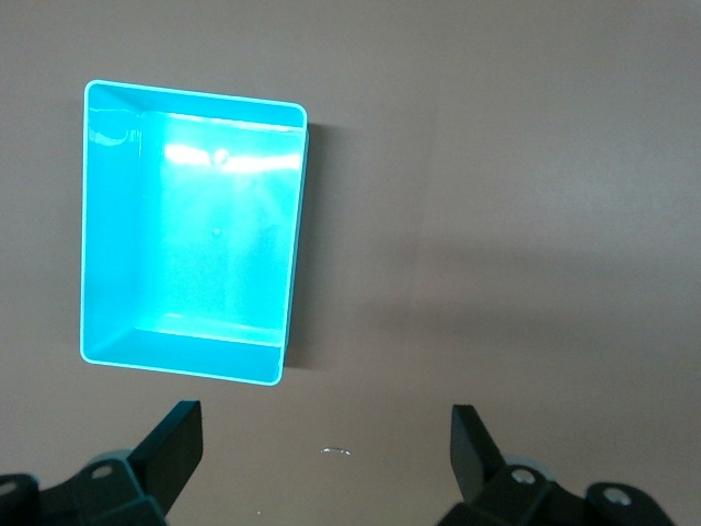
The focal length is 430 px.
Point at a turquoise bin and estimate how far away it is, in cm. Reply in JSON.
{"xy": [193, 175], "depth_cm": 56.2}
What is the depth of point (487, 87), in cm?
53.9
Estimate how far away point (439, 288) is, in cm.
58.3
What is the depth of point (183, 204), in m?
0.568
